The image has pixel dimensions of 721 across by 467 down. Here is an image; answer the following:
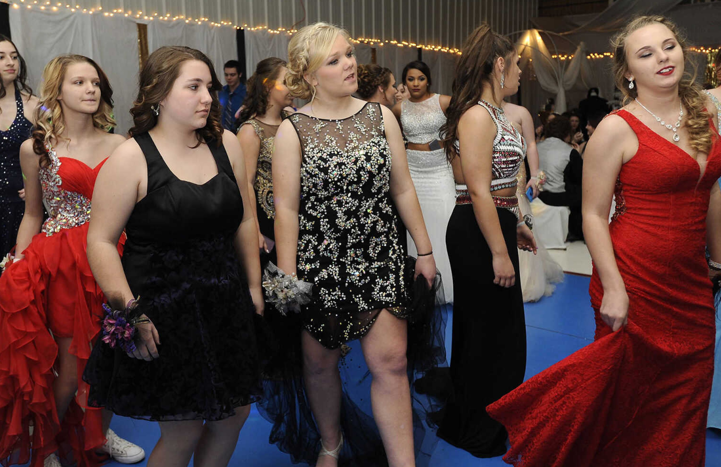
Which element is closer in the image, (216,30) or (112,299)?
(112,299)

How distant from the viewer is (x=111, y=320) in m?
1.81

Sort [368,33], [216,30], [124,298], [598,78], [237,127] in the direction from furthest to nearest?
[598,78] → [368,33] → [216,30] → [237,127] → [124,298]

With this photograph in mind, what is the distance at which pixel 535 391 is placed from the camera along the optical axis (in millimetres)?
1993

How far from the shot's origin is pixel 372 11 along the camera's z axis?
34.3 ft

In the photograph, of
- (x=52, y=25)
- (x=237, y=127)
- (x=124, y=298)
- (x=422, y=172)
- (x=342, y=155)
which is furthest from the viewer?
(x=52, y=25)

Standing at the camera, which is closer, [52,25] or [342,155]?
[342,155]

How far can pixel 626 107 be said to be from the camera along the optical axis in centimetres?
206

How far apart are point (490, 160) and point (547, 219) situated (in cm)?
483

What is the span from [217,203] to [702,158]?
143 cm

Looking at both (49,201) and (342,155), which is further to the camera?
(49,201)

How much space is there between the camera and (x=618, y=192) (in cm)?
209

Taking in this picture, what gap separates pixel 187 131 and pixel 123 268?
44 cm

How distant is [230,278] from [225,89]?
5.10 meters

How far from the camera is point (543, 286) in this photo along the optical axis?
16.8 ft

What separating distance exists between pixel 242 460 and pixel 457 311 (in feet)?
3.57

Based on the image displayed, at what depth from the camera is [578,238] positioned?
767cm

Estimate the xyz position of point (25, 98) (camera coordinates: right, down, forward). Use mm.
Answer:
(-1935, -779, 3851)

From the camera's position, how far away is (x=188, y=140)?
6.51ft

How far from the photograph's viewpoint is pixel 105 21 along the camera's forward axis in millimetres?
7121

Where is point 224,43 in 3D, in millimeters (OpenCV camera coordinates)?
(-1692, -2366, 8297)

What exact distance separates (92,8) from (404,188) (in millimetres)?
6125

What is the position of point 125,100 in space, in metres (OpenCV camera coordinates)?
(-2.61, -1.47, 7.40)
